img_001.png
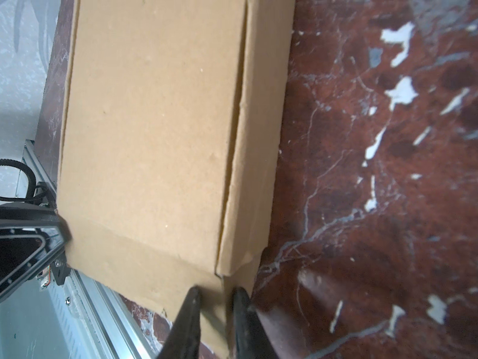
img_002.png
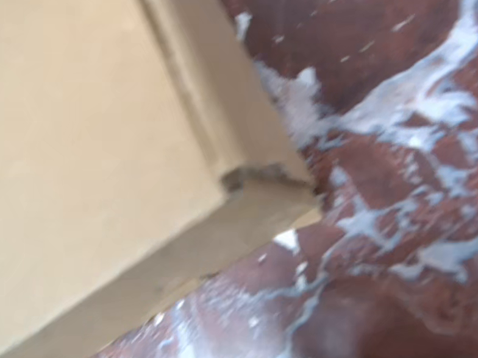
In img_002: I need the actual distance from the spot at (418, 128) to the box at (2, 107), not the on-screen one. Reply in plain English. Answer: The actual distance between the spot at (418, 128) and the box at (2, 107) is close to 11.2 centimeters.
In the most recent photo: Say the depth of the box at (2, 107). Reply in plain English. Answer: Relative to the camera, the box at (2, 107) sits at a depth of 11.1 centimeters.
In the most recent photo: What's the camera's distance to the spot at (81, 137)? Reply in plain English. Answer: The camera is separated from the spot at (81, 137) by 9.7 centimeters.
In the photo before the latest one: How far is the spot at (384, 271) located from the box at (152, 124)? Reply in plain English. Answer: Measured point to point, the spot at (384, 271) and the box at (152, 124) are 12.3 centimeters apart.
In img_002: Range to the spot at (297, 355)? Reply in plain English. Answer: Looking through the camera, the spot at (297, 355) is about 12.1 centimeters away.
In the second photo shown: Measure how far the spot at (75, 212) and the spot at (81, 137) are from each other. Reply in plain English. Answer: distance from the spot at (75, 212) to the spot at (81, 137) is roughly 1.6 centimeters
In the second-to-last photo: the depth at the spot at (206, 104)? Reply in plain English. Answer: The camera sees the spot at (206, 104) at a depth of 8.6 centimeters.
